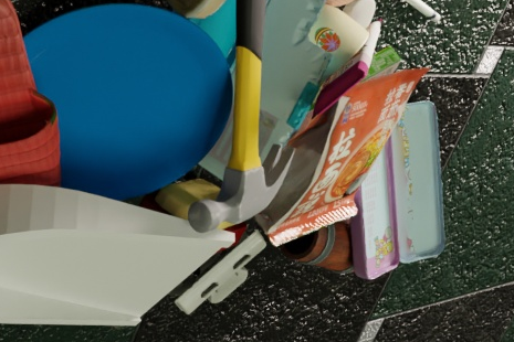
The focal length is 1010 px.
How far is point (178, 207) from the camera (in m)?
1.027
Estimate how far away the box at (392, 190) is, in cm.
130.7
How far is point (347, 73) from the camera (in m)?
1.042
